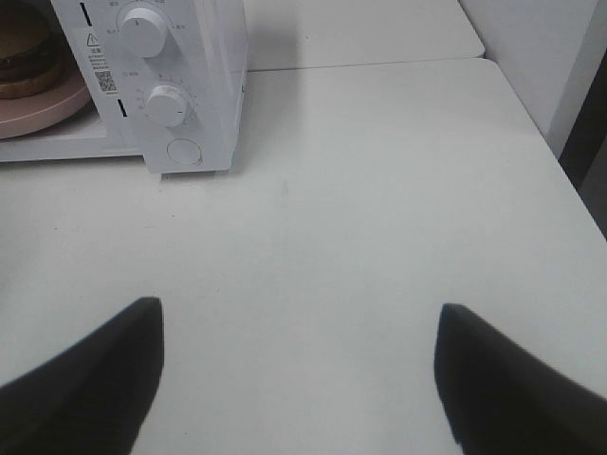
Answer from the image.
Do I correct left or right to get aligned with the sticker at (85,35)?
left
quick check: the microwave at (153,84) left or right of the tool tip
left
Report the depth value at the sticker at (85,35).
0.408 metres
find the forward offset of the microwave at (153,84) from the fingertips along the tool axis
0.355 metres
